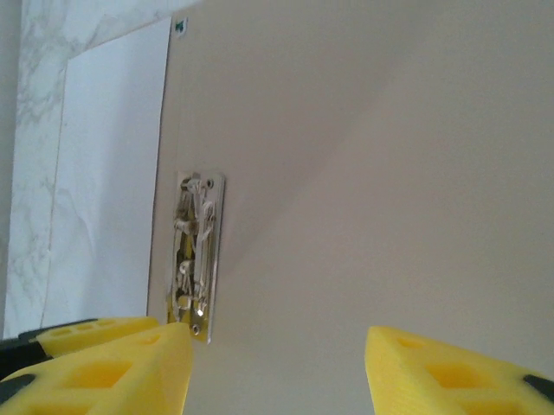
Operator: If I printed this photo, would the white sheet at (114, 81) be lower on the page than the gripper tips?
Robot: No.
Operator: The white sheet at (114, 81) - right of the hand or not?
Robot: No
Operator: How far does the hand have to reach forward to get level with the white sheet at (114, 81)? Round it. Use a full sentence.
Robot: The forward distance from the fingertips along the gripper's axis to the white sheet at (114, 81) is 24 centimetres.
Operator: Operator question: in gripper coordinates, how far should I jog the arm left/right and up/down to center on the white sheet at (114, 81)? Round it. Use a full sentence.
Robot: It's 14 centimetres left and 5 centimetres up in the gripper's frame.
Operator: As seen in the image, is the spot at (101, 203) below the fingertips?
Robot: No.
